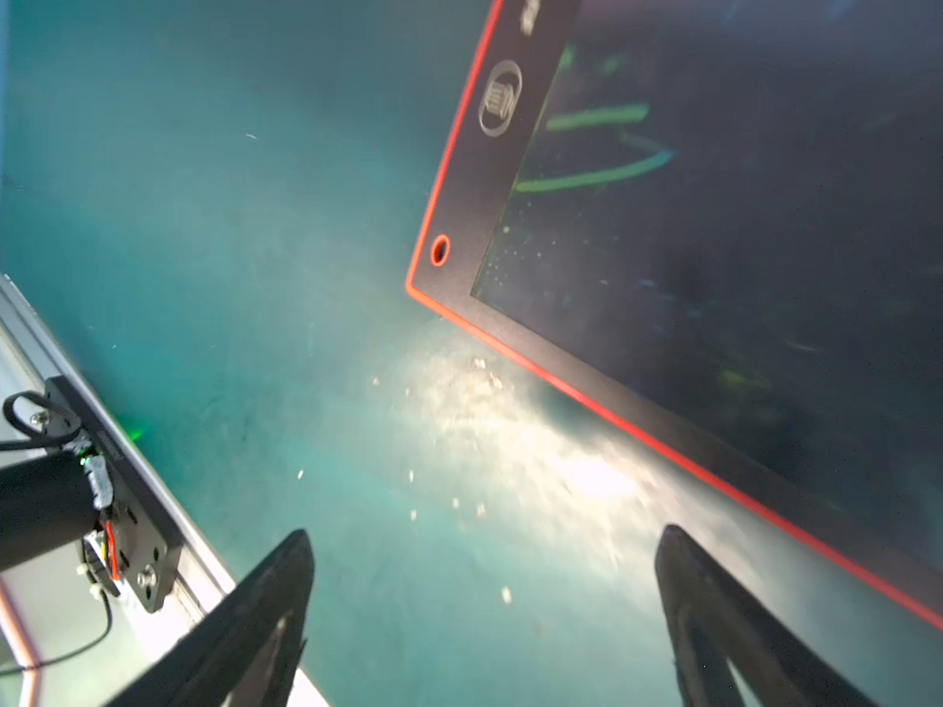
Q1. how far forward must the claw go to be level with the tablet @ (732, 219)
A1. 5.6 cm ahead.

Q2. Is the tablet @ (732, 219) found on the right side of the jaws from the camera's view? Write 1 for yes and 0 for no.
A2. 1

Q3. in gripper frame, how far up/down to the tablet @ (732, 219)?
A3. Go 6.4 cm up.

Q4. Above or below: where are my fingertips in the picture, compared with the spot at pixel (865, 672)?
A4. The fingertips appear above the spot at pixel (865, 672) in the picture.

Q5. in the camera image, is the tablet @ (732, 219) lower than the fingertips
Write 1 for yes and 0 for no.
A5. 0.

